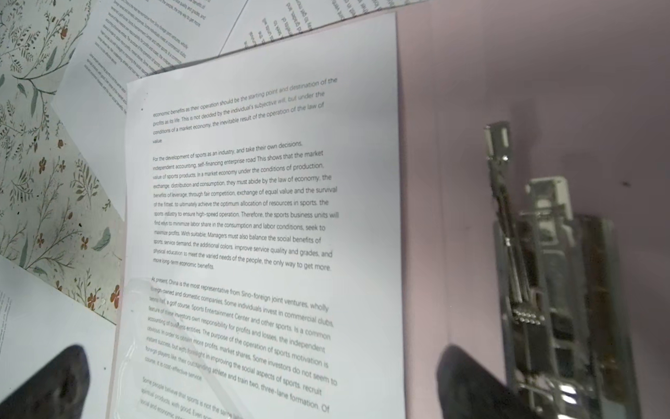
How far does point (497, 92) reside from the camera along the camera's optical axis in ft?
0.554

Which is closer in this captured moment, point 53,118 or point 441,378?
point 441,378

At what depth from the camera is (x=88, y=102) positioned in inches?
11.90

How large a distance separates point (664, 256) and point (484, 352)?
0.068 metres

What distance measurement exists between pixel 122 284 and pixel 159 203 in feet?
0.227

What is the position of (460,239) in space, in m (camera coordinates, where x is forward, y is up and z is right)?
(0.171, -0.011, 0.053)

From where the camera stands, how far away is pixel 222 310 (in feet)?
0.713

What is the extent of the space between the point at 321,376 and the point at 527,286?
4.00 inches

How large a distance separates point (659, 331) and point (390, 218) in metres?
0.094

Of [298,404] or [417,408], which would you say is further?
[298,404]

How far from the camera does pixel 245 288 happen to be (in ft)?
0.696

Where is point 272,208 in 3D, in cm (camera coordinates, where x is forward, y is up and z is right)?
(21.0, 0.0, -3.9)

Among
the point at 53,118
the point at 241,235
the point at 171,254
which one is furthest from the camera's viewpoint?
the point at 53,118

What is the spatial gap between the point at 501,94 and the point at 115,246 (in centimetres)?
28.2

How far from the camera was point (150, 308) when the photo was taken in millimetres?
242

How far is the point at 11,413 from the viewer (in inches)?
2.42

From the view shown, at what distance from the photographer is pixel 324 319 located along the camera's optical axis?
0.193 metres

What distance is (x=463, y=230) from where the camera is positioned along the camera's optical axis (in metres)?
0.171

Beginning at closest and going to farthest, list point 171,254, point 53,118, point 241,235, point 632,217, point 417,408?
point 632,217, point 417,408, point 241,235, point 171,254, point 53,118

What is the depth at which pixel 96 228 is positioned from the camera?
27.8cm

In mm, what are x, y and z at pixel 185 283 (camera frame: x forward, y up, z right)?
(230, -48, -102)

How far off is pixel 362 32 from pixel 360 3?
1.7cm

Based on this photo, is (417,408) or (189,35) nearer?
(417,408)
